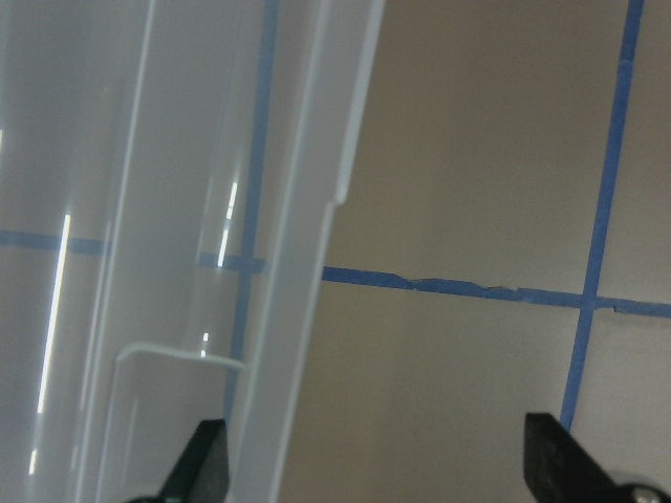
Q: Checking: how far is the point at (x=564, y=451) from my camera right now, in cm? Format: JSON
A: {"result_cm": 12.1}
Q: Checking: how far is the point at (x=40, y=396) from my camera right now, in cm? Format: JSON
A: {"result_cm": 33.6}
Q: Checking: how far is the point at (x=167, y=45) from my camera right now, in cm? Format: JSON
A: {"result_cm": 31.0}
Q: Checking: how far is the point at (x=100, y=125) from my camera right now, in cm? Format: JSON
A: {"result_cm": 31.5}
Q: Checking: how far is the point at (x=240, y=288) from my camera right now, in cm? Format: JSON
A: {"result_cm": 33.1}
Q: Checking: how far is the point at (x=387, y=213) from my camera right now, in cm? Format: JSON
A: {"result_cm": 32.8}
